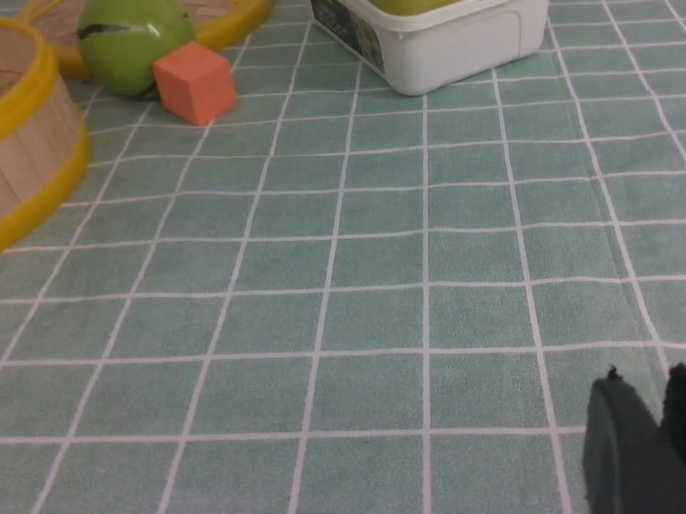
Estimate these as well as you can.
[request] what is distance of the point at x=186, y=485 to the camera
(in mm)
[reply] 245 millimetres
[request] Tell which is farther away: the point at x=356, y=450 or the point at x=677, y=151.
[reply] the point at x=677, y=151
[request] Depth of the point at x=577, y=400 from the viewer, in mm?
[reply] 246 millimetres
[request] Tell me the distance from the camera to the point at x=3, y=450. (in mm)
[reply] 268 millimetres
[request] Please give distance of the point at x=356, y=450 from the point at x=193, y=464. (in mm)
[reply] 62 millimetres
